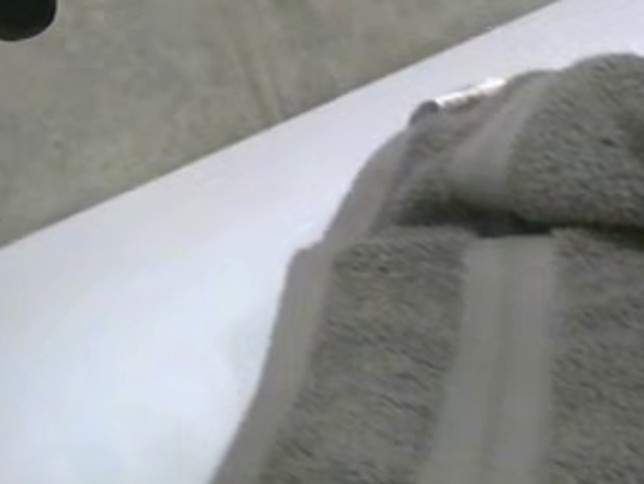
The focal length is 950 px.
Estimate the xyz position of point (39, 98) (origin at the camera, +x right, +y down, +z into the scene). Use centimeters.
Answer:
(-19.2, -9.8, 64.4)

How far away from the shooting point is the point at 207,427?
1.122 ft

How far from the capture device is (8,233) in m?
0.657

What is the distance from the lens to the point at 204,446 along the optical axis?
1.093ft

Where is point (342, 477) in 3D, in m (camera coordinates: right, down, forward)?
(0.006, 0.069, 0.285)

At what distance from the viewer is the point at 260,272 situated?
45.3 cm

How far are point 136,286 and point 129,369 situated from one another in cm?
9.4

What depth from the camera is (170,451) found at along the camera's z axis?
0.337 metres

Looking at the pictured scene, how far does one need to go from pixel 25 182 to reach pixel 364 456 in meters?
0.435

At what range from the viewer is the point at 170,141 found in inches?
27.04

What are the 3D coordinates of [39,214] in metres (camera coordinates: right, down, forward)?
(-0.195, -0.020, 0.663)

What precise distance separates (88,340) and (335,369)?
16.2 centimetres

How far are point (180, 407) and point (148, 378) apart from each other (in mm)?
37

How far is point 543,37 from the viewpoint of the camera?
68.4cm

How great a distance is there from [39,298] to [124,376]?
146 mm

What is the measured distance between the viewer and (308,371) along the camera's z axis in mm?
341

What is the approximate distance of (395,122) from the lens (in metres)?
0.612

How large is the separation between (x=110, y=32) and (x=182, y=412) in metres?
0.372
